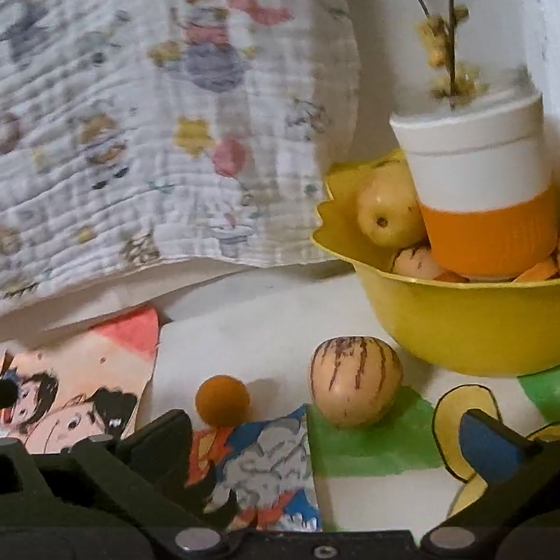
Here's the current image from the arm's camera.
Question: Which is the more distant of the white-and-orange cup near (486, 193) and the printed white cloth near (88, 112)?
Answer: printed white cloth

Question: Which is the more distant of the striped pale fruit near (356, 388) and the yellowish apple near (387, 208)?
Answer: yellowish apple

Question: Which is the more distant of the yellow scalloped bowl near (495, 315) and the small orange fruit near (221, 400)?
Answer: small orange fruit

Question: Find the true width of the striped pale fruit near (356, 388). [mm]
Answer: 51

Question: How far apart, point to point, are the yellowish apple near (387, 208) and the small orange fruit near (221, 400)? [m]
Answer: 0.158

